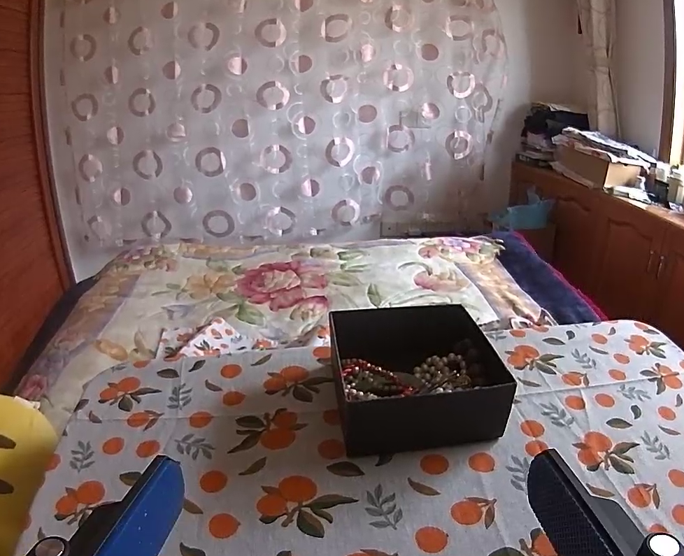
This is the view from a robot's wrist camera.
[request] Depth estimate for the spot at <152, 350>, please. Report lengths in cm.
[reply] It's about 88.9 cm away.
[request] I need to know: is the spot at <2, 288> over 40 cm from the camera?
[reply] Yes
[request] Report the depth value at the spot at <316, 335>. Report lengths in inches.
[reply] Maybe 34.4 in.
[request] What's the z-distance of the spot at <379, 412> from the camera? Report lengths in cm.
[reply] About 28.0 cm.
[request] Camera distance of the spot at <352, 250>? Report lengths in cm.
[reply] Roughly 144.9 cm.
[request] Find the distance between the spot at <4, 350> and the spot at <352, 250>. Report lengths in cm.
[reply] 110.2 cm
